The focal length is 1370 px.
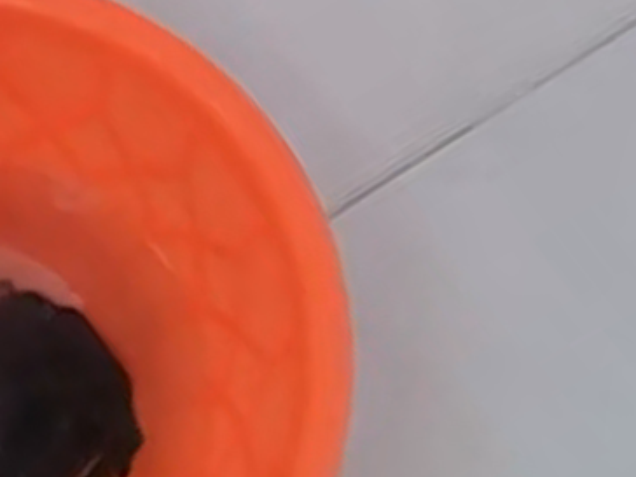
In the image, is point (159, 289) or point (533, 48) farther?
point (533, 48)

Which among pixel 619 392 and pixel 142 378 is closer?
pixel 142 378

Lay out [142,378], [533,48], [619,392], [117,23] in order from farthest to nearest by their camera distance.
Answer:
[533,48] → [619,392] → [142,378] → [117,23]

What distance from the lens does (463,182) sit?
83.3 cm

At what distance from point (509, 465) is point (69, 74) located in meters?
0.33

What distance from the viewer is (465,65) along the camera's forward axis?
1.02 m

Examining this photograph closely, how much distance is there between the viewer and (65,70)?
0.66 metres

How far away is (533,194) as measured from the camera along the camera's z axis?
0.84 m

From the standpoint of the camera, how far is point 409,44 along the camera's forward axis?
103.8cm

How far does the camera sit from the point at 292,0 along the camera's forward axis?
1059mm

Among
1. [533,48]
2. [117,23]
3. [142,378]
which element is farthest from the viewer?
[533,48]

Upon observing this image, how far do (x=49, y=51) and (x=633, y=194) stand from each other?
1.273ft

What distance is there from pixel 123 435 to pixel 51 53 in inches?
7.50

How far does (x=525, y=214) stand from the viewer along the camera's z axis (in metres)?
0.84

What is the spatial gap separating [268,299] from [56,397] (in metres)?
0.11

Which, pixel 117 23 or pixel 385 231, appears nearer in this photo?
pixel 117 23

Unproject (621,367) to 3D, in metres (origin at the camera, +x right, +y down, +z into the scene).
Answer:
(0.175, 0.075, 0.806)

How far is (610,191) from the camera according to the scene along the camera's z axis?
85.4 cm

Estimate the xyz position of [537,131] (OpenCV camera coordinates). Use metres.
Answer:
(0.135, -0.066, 0.857)

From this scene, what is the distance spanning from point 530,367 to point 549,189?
115 mm

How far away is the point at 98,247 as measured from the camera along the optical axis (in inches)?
28.46

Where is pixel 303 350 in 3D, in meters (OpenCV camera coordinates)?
(-0.007, 0.049, 0.596)

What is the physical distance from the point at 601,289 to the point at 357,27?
12.75 inches
